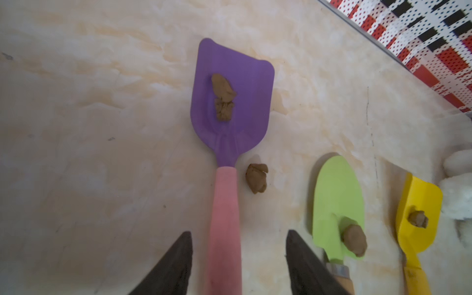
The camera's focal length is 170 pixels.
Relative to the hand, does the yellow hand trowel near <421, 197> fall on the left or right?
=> right
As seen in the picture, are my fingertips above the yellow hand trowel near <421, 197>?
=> no
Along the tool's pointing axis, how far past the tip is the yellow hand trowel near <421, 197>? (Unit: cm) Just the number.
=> 10.3
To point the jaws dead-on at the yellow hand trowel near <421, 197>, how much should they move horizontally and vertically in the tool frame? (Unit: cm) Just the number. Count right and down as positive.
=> (24.1, 6.7)
